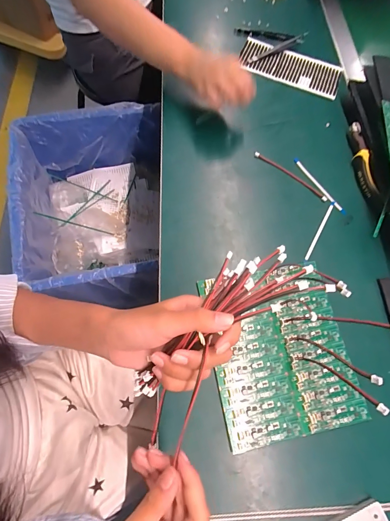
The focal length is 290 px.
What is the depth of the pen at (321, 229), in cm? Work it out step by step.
Edges: (332, 203), (305, 260)
Real span across the line of sight ≈ 9.4 cm
Span in pixels = sqrt((332 - 305)^2 + (260 - 203)^2) = 63 px
Distance from the camera = focal length * real span / span in pixels = 290 * 9.4 / 63 = 43.3 cm
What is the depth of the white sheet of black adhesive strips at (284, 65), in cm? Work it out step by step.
Edges: (241, 51), (338, 84)
Real span across the line of sight ≈ 19.7 cm
Span in pixels = sqrt((338 - 241)^2 + (84 - 51)^2) = 102 px
Distance from the camera = focal length * real span / span in pixels = 290 * 19.7 / 102 = 56.0 cm
